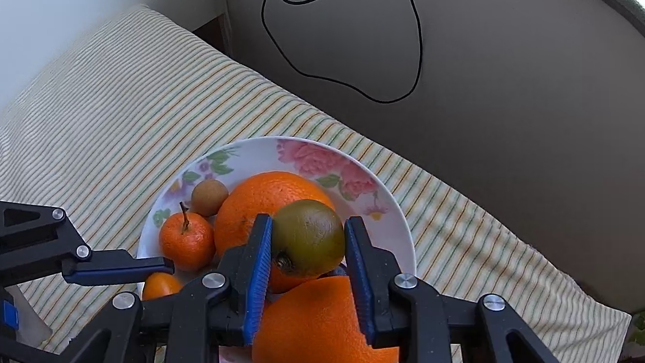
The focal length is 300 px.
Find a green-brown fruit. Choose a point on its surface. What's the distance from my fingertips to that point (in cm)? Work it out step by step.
Where the fingertips would meet: at (307, 230), depth: about 12.9 cm
Green-brown fruit: at (308, 238), depth: about 11.0 cm
Forward = object depth - fingertip depth = 11.0 - 12.9 = -1.9 cm
Right of the fingertips: about 0.0 cm
Down from the fingertips: about -0.2 cm
Total distance = sqrt(forward^2 + right^2 + down^2) = sqrt((-1.9)^2 + 0.0^2 + (-0.2)^2) = 1.9 cm
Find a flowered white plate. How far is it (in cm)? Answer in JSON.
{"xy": [381, 196], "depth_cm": 19.2}
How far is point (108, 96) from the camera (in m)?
0.29
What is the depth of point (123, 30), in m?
0.36
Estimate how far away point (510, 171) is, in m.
0.38
